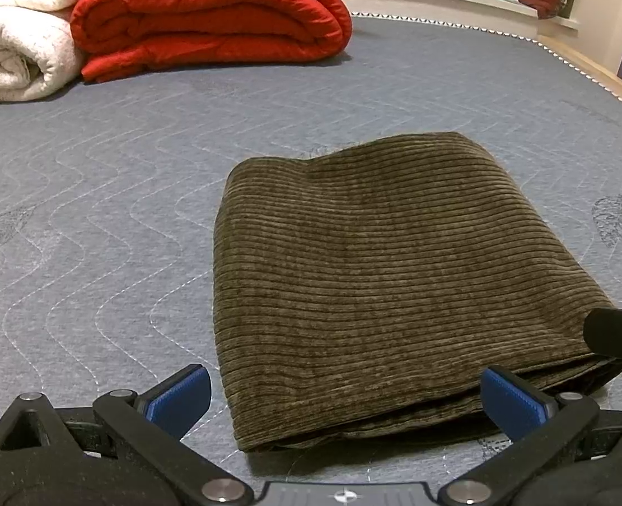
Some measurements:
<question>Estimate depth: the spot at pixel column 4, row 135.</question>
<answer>60.7 centimetres</answer>
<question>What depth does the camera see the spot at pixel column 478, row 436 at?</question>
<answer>25.8 centimetres</answer>
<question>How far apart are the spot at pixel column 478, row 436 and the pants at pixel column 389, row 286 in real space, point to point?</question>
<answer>12.7 centimetres</answer>
